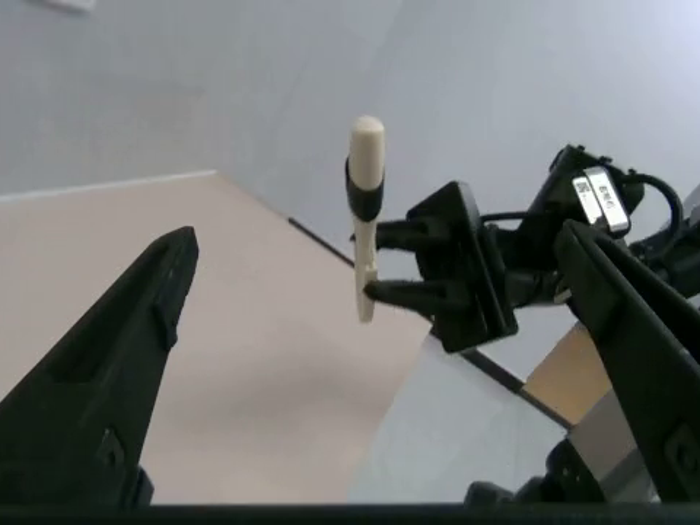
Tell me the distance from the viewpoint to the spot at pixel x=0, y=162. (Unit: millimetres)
Looks like 614 millimetres.
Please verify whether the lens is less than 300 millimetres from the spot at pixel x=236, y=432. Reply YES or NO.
NO
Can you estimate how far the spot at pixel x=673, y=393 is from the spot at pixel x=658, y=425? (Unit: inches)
About 0.3 inches.
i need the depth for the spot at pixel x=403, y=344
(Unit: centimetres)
88.1 centimetres, roughly.
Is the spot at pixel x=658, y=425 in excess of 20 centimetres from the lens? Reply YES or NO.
NO
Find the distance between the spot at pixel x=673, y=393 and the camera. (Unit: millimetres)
Roughly 86 millimetres.
